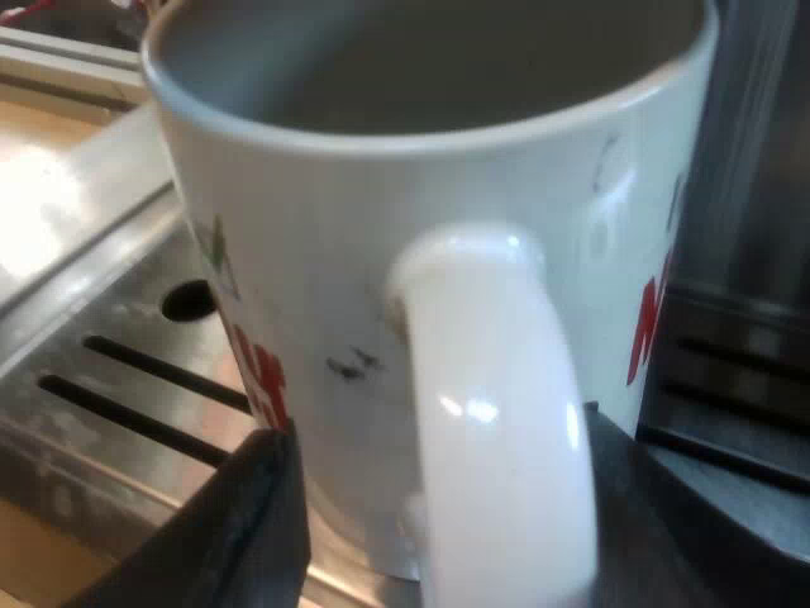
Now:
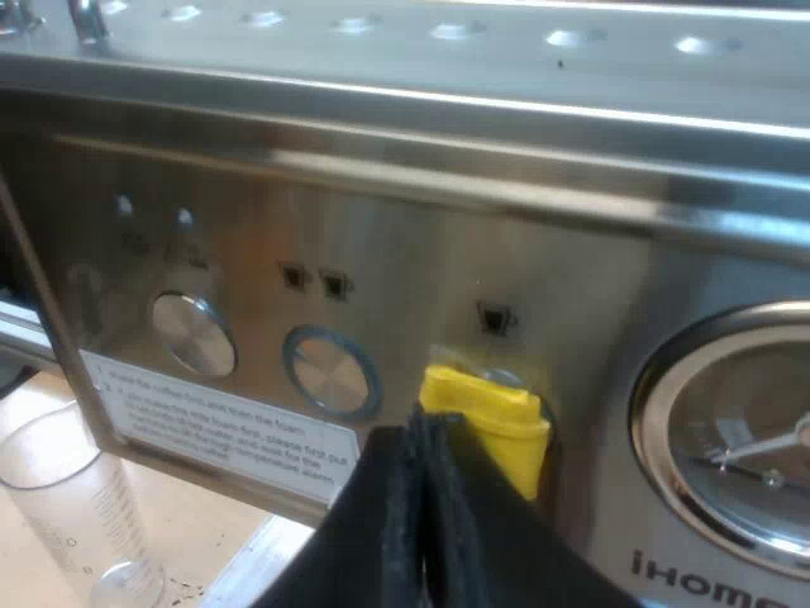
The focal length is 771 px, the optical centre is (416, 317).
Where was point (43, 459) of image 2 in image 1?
out of view
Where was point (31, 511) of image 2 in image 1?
out of view
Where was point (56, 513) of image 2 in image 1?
out of view
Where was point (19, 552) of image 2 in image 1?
out of view
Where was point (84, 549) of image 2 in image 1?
out of view
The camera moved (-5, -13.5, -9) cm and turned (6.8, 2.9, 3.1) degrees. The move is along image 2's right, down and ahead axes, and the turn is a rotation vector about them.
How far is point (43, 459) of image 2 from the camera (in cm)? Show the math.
Same point in image 1: out of view, so can't triangulate
Depth ≈ 36.5 cm
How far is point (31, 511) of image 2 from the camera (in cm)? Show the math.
Same point in image 1: out of view, so can't triangulate
Depth ≈ 36.3 cm
